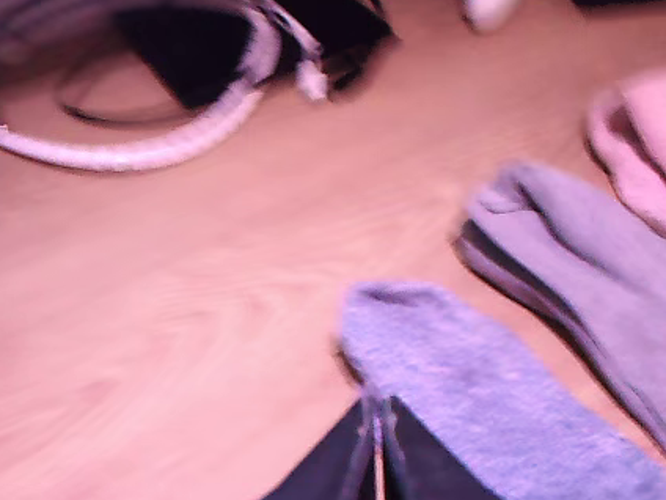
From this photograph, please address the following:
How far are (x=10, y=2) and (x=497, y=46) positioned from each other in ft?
1.24

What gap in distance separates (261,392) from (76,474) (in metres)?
0.09

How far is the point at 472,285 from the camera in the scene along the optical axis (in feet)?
1.33

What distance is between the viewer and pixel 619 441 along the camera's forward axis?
322 millimetres

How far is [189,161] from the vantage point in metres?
0.48

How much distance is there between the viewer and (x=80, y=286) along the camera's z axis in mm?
406

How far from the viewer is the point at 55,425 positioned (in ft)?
1.14

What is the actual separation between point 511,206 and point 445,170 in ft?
0.31

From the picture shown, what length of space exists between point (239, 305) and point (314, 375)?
62 millimetres

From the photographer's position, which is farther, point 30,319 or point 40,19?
point 40,19

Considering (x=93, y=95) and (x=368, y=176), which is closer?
(x=368, y=176)

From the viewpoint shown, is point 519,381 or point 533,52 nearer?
point 519,381

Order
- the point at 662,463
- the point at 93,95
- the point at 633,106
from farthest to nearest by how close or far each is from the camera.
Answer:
the point at 93,95, the point at 633,106, the point at 662,463

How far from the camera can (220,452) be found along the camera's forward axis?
1.105ft

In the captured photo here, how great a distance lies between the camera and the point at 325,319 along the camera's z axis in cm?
38.9

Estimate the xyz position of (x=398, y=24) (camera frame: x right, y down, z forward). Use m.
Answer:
(0.054, -0.186, 0.590)

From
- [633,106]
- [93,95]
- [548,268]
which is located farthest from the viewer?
[93,95]

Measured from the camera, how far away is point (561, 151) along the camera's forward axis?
1.583 ft

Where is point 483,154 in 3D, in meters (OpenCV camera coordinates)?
(0.102, -0.065, 0.482)

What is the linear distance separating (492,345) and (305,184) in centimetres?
17.0

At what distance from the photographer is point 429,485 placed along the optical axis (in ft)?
0.31

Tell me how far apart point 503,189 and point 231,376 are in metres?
0.18

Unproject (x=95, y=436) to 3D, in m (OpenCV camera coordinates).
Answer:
(-0.114, 0.089, 0.343)
